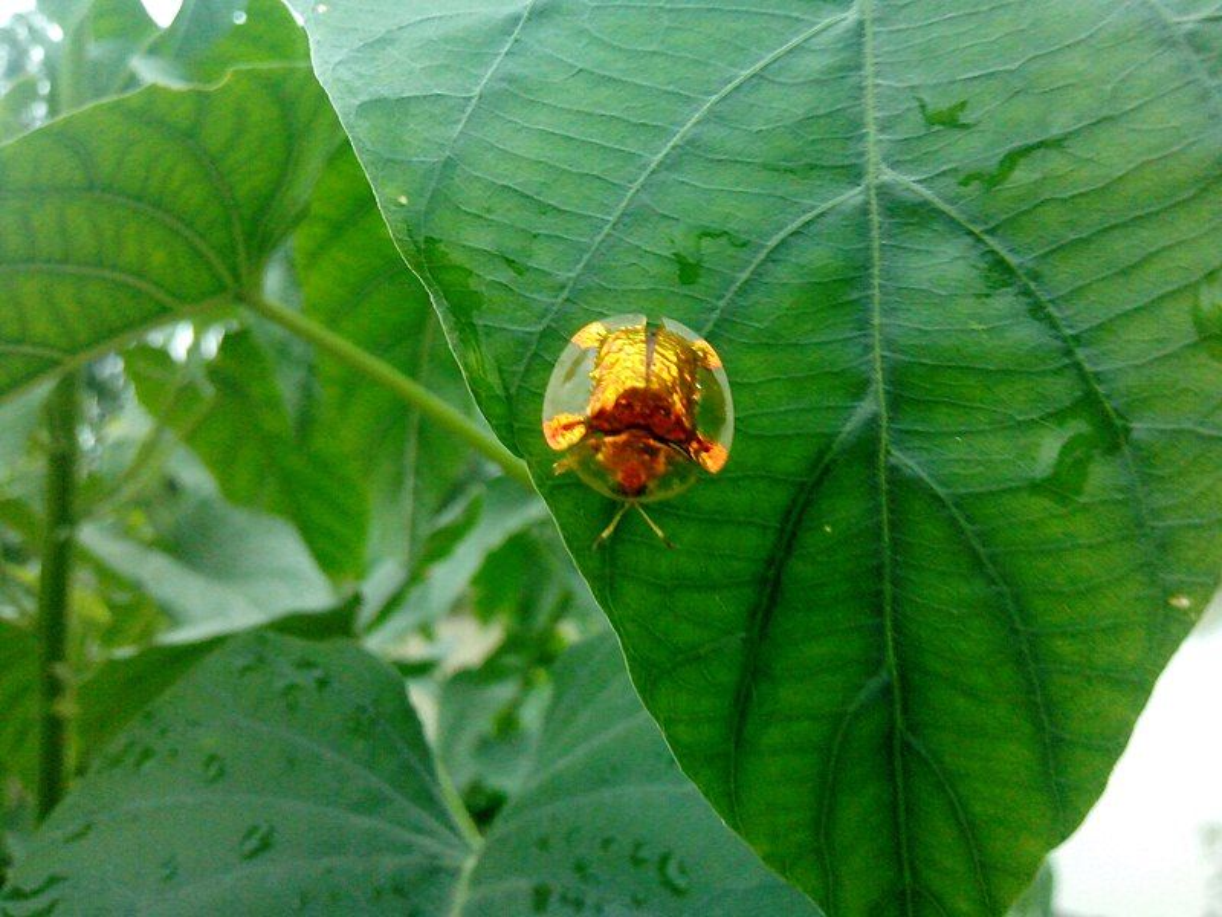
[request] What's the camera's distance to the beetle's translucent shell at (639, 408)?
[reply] Depth: 7.0 centimetres.
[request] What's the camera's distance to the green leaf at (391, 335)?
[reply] Depth: 10.9 centimetres.
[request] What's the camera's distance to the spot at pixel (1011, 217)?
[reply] Depth: 6.7 centimetres.
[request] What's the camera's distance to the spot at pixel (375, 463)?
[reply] Depth: 11.4 centimetres.
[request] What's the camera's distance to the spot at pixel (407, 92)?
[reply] Depth: 7.0 centimetres.
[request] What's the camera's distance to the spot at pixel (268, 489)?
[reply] Depth: 12.9 centimetres.
